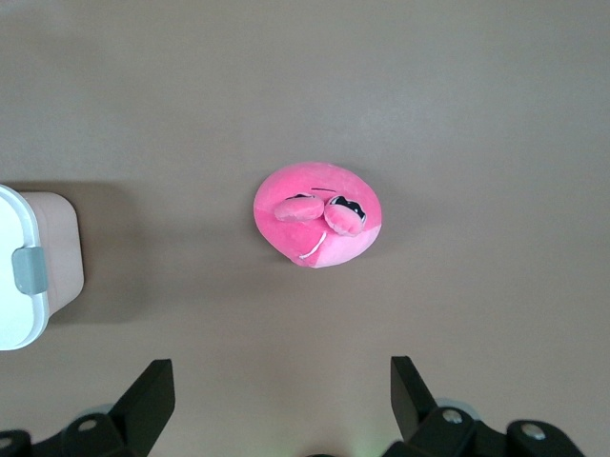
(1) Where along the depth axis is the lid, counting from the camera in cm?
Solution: 51.0
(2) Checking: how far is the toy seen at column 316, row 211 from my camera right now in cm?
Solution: 44.6
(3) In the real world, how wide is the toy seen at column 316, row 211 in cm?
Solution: 16.9
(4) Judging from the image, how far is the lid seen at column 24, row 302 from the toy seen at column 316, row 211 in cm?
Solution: 42.9
